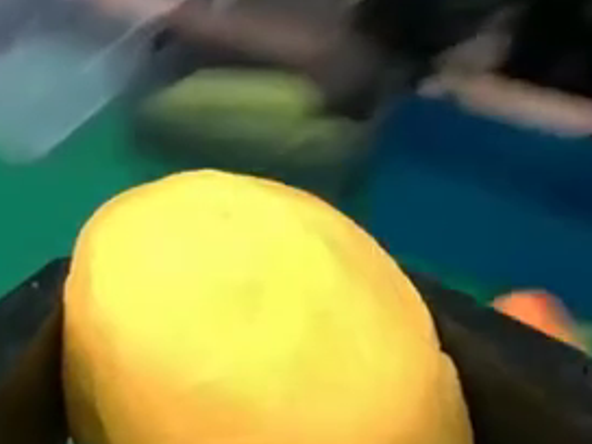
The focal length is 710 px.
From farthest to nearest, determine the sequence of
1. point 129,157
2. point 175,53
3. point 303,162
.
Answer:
1. point 175,53
2. point 129,157
3. point 303,162

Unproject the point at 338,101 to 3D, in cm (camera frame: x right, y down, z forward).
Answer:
(3.2, -9.9, 59.0)

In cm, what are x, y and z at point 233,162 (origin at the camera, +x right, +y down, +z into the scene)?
(-4.6, -4.3, 50.4)

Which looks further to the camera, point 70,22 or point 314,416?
point 70,22

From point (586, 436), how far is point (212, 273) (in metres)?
0.04

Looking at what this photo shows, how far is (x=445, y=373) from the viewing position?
0.08 m

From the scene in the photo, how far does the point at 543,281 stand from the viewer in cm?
46.9

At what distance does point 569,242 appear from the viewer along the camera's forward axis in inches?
17.53

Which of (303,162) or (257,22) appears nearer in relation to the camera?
(303,162)

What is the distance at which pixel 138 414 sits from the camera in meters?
0.07

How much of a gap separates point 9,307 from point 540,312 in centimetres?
40.2

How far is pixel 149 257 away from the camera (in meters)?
0.08

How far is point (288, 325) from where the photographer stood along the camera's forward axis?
73 millimetres

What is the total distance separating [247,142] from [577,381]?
0.44m

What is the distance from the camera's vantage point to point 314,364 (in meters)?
0.07

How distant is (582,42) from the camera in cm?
83.8

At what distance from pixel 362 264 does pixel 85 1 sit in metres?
0.63

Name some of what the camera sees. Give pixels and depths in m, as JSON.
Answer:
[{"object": "yellow lemon", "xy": [262, 416], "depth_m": 0.069}]
